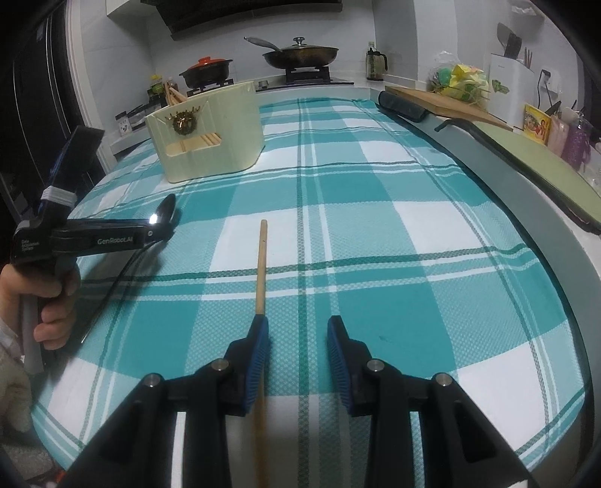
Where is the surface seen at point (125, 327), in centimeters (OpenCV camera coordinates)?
(-14.5, 5.7, 15.0)

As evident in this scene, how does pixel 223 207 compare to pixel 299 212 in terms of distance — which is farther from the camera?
pixel 223 207

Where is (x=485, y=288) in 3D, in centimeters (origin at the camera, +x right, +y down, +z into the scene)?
(15.0, 2.3, 13.7)

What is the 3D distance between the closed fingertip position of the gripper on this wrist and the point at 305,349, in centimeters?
1.8

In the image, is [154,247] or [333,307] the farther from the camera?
[154,247]

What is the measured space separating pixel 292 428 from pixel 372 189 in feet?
0.767

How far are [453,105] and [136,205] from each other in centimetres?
62.1

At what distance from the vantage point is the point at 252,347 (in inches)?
3.47

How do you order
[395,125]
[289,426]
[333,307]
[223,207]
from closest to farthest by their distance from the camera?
[289,426]
[333,307]
[223,207]
[395,125]

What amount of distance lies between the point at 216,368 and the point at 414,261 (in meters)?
0.159

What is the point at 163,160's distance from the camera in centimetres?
29.1

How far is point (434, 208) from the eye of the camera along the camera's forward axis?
20.7 cm

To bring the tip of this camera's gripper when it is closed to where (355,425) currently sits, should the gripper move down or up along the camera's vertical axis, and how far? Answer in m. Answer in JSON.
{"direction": "down", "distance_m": 0.052}

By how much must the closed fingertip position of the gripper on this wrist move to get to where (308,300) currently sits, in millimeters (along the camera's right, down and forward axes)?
(7, -9, 27)

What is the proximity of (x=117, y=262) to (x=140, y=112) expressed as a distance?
926 millimetres

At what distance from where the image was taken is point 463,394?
0.055 meters

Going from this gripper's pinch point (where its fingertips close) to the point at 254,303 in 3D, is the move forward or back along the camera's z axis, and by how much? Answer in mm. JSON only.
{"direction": "forward", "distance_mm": 30}

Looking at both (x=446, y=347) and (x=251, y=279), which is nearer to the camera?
(x=446, y=347)

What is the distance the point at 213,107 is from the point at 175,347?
0.893ft

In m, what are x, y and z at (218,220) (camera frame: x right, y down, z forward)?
(-0.082, -0.041, 0.230)

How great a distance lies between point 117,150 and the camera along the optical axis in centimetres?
64.7

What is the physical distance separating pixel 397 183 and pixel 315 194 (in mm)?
101

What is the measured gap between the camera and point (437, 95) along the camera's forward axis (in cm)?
41.0

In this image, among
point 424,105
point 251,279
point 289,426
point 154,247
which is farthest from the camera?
point 424,105

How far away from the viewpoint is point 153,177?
14.11 inches

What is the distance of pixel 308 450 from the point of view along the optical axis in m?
0.090

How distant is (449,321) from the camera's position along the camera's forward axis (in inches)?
5.05
